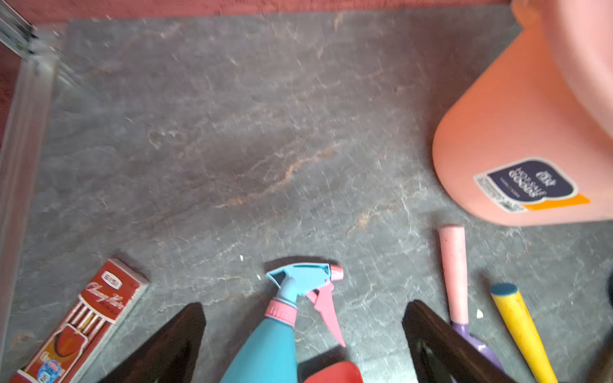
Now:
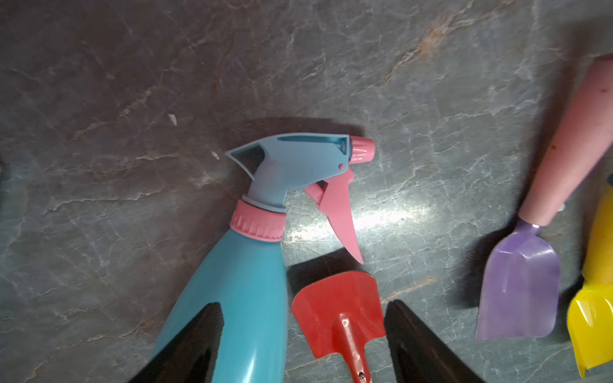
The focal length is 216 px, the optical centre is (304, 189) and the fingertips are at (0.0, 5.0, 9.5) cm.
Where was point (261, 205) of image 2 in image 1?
[284, 301]
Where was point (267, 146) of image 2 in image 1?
[287, 269]
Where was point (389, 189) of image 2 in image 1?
[359, 299]
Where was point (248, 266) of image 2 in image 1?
[276, 336]
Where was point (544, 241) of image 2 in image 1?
[480, 341]
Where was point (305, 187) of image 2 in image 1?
[307, 293]
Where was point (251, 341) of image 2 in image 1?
out of view
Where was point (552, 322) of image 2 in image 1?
out of view
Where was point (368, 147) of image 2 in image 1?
[340, 270]
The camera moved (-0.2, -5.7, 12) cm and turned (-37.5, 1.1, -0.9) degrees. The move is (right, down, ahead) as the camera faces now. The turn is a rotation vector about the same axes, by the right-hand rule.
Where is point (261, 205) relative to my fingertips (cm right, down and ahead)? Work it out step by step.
In image 1: (284, 301)
Lens distortion: small, but non-square pixels can throw off triangulation
Estimated depth ≈ 11.7 cm
Right of the camera = (x - centre x) × depth / focal length = (261 - 304) × 11.7 / 216 = -2.3 cm
Down from the camera = (y - centre y) × depth / focal length = (205 - 189) × 11.7 / 216 = 0.9 cm
From the fingertips = (right, down, depth) - fingertips = (-2.3, 0.9, 11.7) - (0.0, 5.0, 9.5) = (-2.3, -4.1, 2.2) cm
Between the fingers? no
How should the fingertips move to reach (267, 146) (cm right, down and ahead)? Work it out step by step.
In image 1: (287, 269)
Lens distortion: small, but non-square pixels can throw off triangulation
Estimated depth ≈ 12.2 cm
Right of the camera = (x - centre x) × depth / focal length = (267 - 304) × 12.2 / 216 = -2.1 cm
Down from the camera = (y - centre y) × depth / focal length = (146 - 189) × 12.2 / 216 = -2.4 cm
From the fingertips = (right, down, depth) - fingertips = (-2.1, -2.4, 12.2) - (0.0, 5.0, 9.5) = (-2.1, -7.4, 2.7) cm
Between the fingers? no
